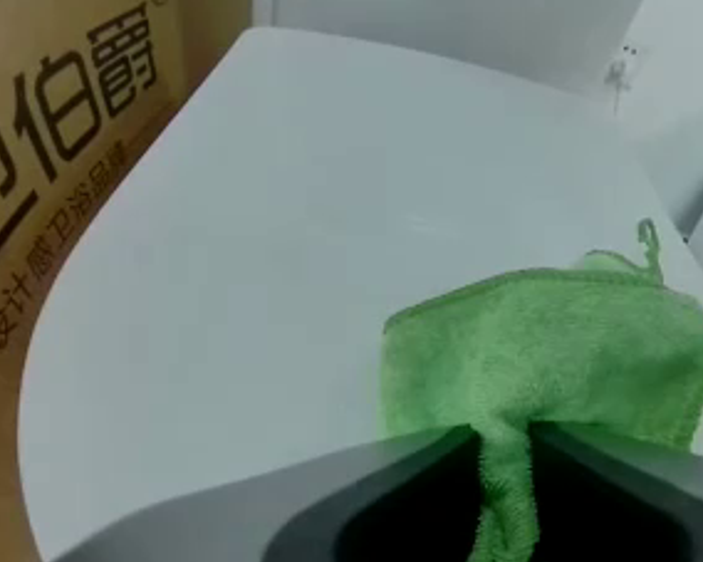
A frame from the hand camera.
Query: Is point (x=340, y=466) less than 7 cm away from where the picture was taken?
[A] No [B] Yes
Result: [A] No
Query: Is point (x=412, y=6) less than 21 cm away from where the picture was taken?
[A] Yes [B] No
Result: [B] No
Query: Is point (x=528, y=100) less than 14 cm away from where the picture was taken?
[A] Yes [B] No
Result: [B] No
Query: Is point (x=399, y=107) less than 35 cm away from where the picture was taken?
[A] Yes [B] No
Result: [A] Yes
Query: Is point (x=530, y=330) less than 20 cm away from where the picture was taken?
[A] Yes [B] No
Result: [A] Yes
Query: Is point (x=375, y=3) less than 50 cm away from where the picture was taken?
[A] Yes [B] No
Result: [A] Yes
